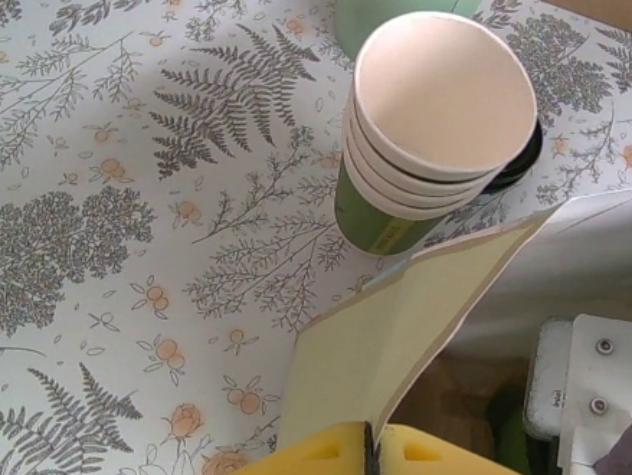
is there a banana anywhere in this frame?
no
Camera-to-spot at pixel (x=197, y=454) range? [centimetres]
Approximately 33.3cm.
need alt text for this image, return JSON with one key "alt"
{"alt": "Nested paper cups on a fern and flower patterned surface beside an open box, seen above yellow gripper tips"}
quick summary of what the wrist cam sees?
A stack of paper cups on a botanical-print surface, next to an open box flap, with yellow gripper fingers at the bottom edge.
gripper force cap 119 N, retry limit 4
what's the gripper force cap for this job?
119 N
